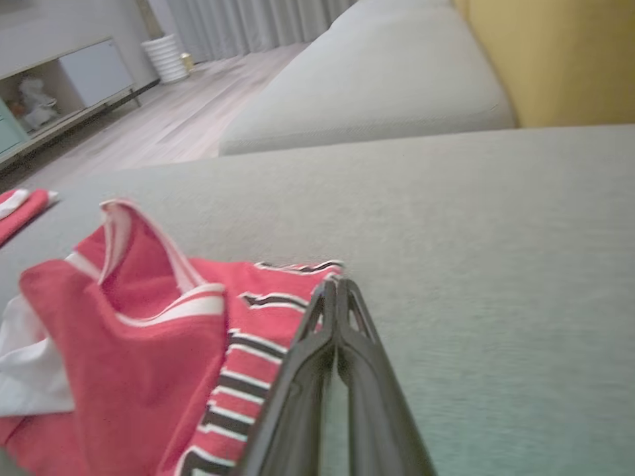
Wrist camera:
In this photo, of pixel (344, 228) and pixel (426, 295), the more distant one is pixel (344, 228).
Relative to the camera, pixel (3, 174) sits at a depth of two thousand ninety-nine millimetres.
Measured point to point, pixel (344, 228) and pixel (288, 237) are forty-seven millimetres apart.
From the look of it, pixel (258, 19) is three thousand five hundred thirty-nine millimetres from the camera.
From the camera's viewpoint, the farther of pixel (288, 237) and pixel (530, 459) is pixel (288, 237).
In this image, the depth of pixel (523, 453) is roughly one hundred thirty millimetres.
